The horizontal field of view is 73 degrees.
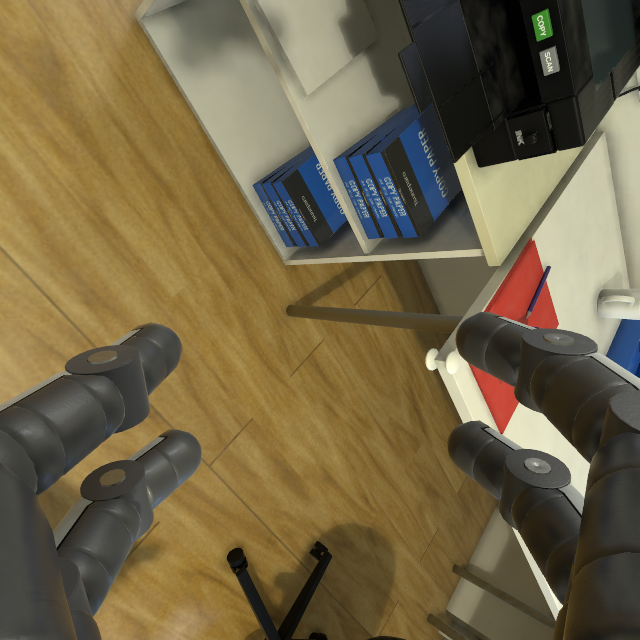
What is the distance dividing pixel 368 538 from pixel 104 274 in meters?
1.41

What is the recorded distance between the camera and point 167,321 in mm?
1150

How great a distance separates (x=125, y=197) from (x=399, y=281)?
107.3cm

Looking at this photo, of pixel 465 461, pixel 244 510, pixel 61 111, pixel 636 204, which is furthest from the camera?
pixel 244 510

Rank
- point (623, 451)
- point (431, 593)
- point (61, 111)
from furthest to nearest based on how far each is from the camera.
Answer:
point (431, 593)
point (61, 111)
point (623, 451)

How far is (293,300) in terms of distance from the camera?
1417 mm

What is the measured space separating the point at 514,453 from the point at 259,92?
4.456ft

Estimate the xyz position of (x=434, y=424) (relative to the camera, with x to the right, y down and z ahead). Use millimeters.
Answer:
(527, 481, 1995)

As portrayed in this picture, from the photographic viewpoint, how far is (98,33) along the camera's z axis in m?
1.00

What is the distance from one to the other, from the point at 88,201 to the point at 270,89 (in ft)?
2.07

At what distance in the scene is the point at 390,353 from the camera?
69.13 inches

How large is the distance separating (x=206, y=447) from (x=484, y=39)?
1141 millimetres

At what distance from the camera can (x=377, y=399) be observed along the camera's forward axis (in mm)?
1723

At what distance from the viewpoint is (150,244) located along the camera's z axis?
1.11 metres

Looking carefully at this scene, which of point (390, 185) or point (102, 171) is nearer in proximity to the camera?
point (390, 185)

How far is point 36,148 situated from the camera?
0.94 metres

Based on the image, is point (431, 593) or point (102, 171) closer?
point (102, 171)

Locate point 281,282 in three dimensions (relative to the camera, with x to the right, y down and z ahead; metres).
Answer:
(-0.123, -0.120, 1.381)

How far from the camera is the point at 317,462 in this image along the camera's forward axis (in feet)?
5.04

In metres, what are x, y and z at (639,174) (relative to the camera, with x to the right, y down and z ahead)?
(0.822, -0.375, 1.115)

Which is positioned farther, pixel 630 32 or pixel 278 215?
pixel 278 215

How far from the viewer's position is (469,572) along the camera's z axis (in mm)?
2138

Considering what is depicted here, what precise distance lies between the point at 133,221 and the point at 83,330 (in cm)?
29.1
